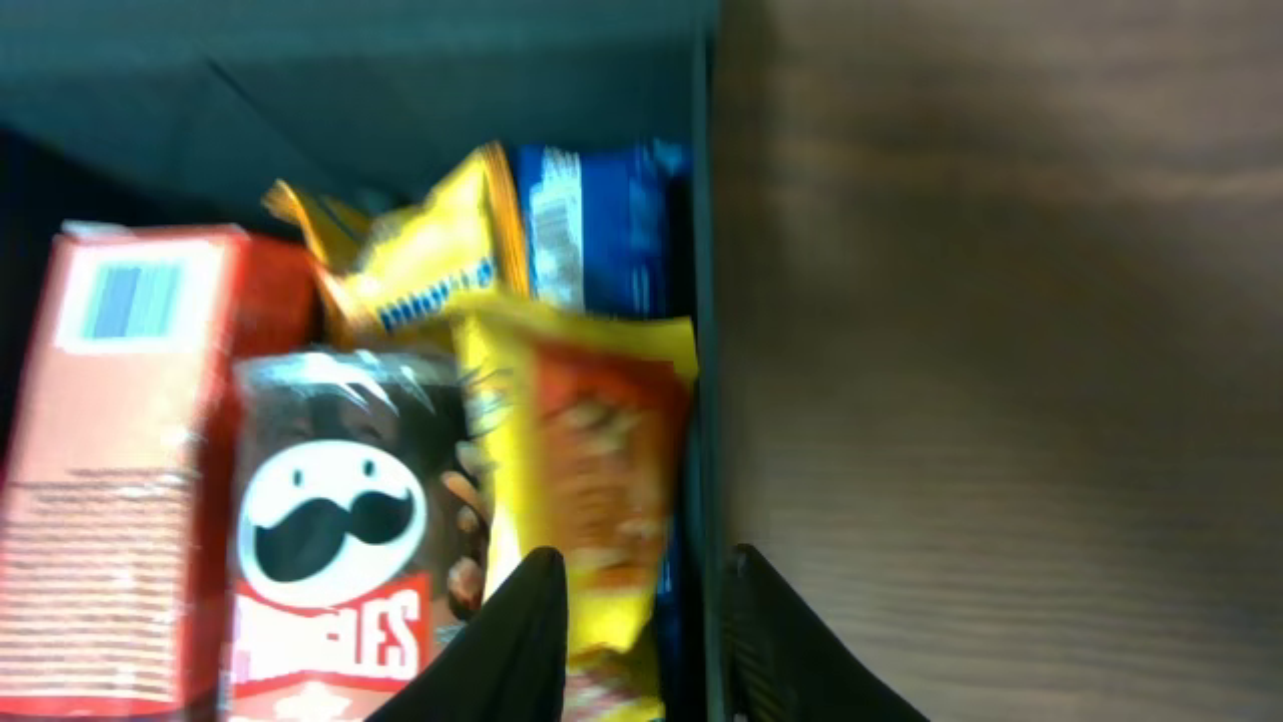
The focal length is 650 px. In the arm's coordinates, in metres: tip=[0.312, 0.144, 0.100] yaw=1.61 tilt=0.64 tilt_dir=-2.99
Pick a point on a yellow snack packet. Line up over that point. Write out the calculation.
Yellow snack packet: at (582, 442)
Going straight down, the gripper lands at: (652, 565)
Offset right in the picture: about -0.014 m
Offset up in the picture: about 0.025 m
Picture right, in the arm's axes = (cos(yaw), sin(yaw)) = (cos(1.61), sin(1.61)) = (-0.039, 0.999)
Picture up, in the arm's axes = (-sin(yaw), cos(yaw)) = (-0.999, -0.039)
Move = offset right * picture right + offset up * picture up = -0.014 * (-0.039, 0.999) + 0.025 * (-0.999, -0.039) = (-0.024, -0.015) m
New position = tip + move = (0.312, 0.144) + (-0.024, -0.015) = (0.288, 0.129) m
Length of the move = sqrt((-0.024)^2 + (-0.015)^2) = 0.028 m
Lined up before the move (within 0.02 m)? 0.028 >= 0.02, so no
